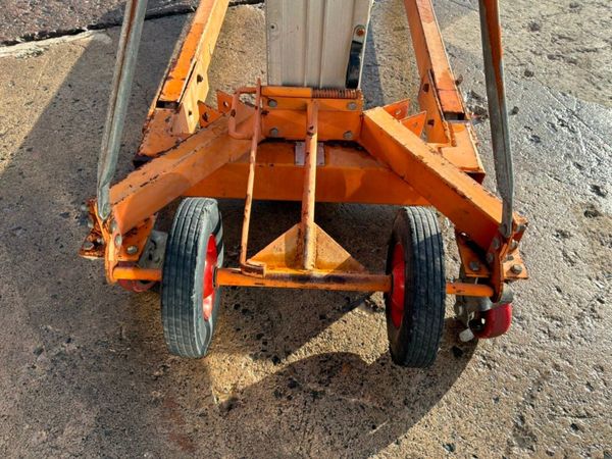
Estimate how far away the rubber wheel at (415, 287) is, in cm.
84.6
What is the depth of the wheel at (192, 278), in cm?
84.5
